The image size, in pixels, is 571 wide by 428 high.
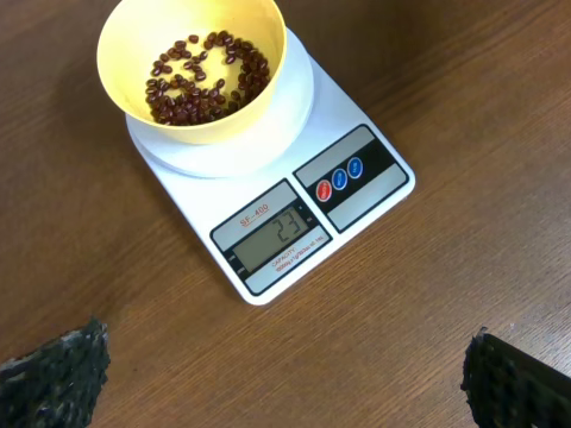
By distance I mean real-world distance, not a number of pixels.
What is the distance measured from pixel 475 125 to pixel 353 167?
0.373ft

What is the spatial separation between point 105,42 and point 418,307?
27.3cm

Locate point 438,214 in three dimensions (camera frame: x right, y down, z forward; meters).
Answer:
(0.116, 0.000, 0.290)

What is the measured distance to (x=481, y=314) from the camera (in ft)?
0.876

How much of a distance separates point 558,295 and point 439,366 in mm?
101

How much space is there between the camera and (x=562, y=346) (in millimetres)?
258

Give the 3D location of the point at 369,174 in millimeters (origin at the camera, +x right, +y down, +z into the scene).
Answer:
(61, -29, 282)

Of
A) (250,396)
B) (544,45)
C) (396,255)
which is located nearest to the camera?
(250,396)

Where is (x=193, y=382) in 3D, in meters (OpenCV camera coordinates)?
(-0.063, 0.115, 0.263)

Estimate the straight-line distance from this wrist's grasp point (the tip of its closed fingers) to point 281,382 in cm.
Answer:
18.4

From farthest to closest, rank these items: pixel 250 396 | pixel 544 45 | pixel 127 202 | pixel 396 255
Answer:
pixel 544 45, pixel 127 202, pixel 396 255, pixel 250 396

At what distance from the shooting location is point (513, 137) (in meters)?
0.305

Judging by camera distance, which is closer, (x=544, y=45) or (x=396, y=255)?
(x=396, y=255)

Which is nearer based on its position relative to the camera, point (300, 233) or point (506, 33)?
point (300, 233)

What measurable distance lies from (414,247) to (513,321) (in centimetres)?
8.3

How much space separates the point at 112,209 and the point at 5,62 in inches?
7.34

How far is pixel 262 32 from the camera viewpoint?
0.271 m

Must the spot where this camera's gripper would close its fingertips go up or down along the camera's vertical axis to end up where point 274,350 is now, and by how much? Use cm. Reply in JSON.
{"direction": "down", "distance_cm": 6.0}

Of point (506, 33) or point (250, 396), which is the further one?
point (506, 33)

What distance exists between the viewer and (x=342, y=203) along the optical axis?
27.7cm

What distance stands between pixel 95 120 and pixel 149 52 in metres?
0.087

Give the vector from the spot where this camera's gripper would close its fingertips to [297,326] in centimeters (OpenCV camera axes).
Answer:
(0.8, 4.5, 17.5)

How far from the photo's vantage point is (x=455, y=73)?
0.325 metres

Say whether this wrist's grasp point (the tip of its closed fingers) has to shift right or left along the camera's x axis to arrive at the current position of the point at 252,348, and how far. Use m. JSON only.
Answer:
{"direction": "left", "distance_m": 0.023}

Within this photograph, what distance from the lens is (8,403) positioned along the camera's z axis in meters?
0.064

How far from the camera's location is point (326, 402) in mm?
255

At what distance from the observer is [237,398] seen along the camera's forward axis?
0.848ft
